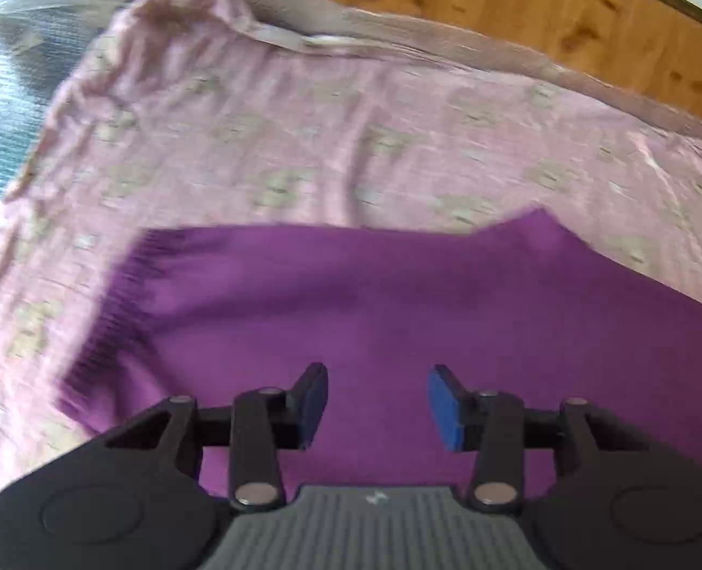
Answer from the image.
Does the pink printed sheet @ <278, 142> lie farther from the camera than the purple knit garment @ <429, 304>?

Yes.

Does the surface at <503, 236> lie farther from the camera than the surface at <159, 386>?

Yes.

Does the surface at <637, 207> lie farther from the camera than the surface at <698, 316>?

Yes.

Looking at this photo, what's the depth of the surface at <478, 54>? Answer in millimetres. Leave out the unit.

463

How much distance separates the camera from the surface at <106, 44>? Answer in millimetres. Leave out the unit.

396

